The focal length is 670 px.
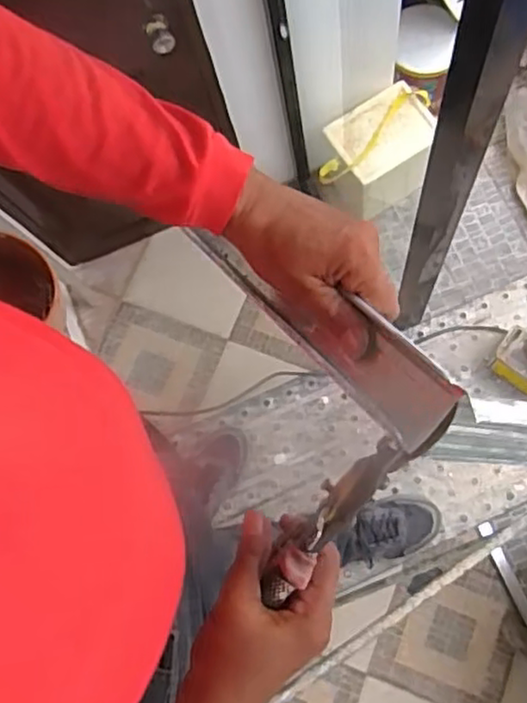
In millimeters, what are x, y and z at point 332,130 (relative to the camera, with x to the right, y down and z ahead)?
(242, -753, 2227)

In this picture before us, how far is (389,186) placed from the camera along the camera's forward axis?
7.758ft

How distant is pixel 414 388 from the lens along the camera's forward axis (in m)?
0.385

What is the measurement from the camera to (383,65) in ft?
6.991

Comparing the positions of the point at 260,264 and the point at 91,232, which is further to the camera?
the point at 91,232

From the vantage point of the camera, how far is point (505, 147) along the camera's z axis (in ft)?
8.384

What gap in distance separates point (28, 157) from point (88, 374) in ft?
0.402

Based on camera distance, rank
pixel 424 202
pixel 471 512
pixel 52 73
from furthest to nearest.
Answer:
pixel 471 512 > pixel 424 202 > pixel 52 73

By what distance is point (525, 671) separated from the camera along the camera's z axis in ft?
6.753

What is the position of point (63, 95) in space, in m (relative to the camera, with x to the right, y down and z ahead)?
(-0.103, -0.136, 0.363)

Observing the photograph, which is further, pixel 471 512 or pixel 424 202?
pixel 471 512

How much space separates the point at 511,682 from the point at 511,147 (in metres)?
1.911

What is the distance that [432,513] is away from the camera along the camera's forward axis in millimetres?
1340

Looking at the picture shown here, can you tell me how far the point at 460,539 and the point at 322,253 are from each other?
1068mm

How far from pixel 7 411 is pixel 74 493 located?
0.048 metres

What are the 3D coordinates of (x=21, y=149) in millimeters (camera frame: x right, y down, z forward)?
(-128, -110, 375)

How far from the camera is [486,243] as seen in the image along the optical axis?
2.432 metres

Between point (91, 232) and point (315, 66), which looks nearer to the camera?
point (315, 66)

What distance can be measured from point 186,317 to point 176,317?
36 mm

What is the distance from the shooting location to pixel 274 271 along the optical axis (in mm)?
424

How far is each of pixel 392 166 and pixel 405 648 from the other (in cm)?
162.6

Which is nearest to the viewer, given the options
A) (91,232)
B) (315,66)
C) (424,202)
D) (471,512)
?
(424,202)

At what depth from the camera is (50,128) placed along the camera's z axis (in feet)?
1.206
